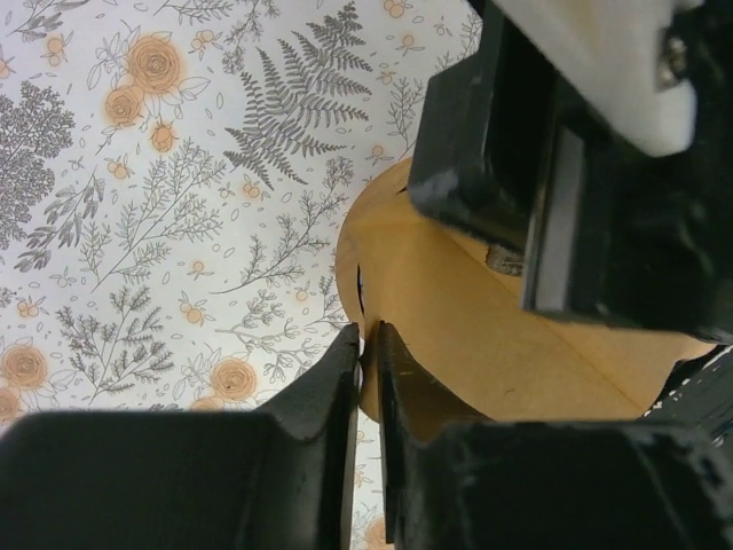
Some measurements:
Does the gap between the lens and the coffee filter seen at (481, 332) exceed 7.4 centimeters? (yes/no)
Answer: yes
How far does the surface at (226, 314) sit from the surface at (123, 140)? Roughly is fine.
Answer: 16 centimeters
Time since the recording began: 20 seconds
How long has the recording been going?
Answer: It has been going for 20 seconds.
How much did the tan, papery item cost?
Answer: I can't tell its price from the photo.
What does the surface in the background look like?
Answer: It is a whitish surface printed with grey ferns and sprigs and orange flowers.
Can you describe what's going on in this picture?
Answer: Dark gripper fingers at the bottom of the view meet at the edge of a tan, papery item with a rounded edge. A bulky black and white device reaches in from the upper right, and a pale surface printed with plants and orange flowers lies behind it all.
I'm wondering how far the coffee filter seen at (481, 332) is from the surface at (340, 87). Roughly is fine.
Answer: 26 centimeters
